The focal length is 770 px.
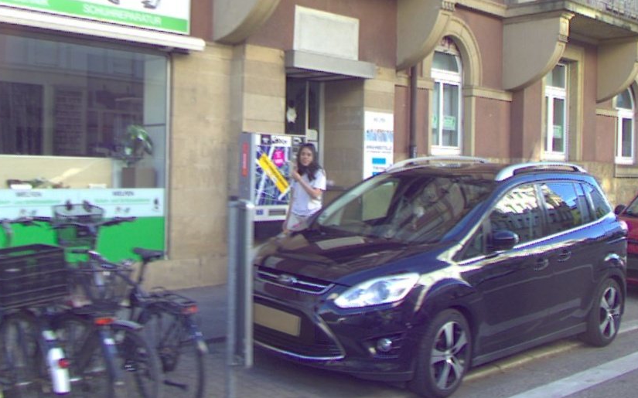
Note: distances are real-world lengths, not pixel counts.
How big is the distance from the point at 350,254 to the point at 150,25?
4.17m

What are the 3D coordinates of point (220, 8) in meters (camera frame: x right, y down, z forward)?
(-1.17, -2.19, 9.00)

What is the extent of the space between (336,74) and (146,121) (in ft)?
10.7

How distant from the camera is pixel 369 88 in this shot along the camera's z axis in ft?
36.1

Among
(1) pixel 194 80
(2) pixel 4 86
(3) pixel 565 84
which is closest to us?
(1) pixel 194 80

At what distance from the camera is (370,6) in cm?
1096

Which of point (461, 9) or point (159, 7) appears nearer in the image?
point (159, 7)

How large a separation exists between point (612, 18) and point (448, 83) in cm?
358

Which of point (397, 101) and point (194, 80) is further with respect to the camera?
point (397, 101)

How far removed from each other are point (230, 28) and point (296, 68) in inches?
61.3

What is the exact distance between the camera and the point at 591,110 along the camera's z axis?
16383 millimetres

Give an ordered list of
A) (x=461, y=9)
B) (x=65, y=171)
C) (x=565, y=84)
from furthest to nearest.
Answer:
1. (x=565, y=84)
2. (x=461, y=9)
3. (x=65, y=171)

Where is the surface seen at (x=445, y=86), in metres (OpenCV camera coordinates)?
(2.06, -1.84, 13.30)

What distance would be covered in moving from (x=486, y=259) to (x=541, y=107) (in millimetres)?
9388

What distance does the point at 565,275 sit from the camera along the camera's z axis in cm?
688

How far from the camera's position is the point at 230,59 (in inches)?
366

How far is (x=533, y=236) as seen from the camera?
674 cm

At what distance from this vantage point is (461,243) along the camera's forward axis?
233 inches

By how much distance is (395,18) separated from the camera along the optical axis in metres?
11.4

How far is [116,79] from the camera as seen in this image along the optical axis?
44.0 ft

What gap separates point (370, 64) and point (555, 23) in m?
4.57

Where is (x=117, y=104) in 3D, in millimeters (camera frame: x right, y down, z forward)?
(-3574, -1603, 13184)

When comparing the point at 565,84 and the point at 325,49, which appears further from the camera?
the point at 565,84
